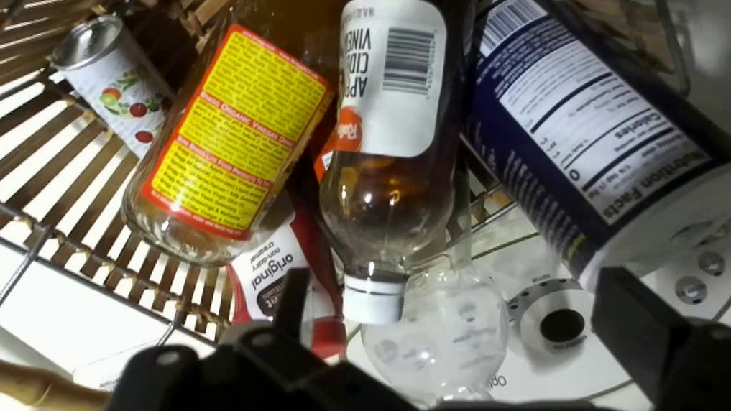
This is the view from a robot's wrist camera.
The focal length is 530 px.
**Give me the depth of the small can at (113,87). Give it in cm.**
That's 27.1 cm.

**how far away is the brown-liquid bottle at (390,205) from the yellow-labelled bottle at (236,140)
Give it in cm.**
The distance is about 8.0 cm.

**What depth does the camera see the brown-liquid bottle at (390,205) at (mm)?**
Maybe 226 mm.

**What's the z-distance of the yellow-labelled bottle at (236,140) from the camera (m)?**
Somewhere near 0.248 m.

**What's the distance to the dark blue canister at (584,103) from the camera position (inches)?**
8.7 in from the camera.

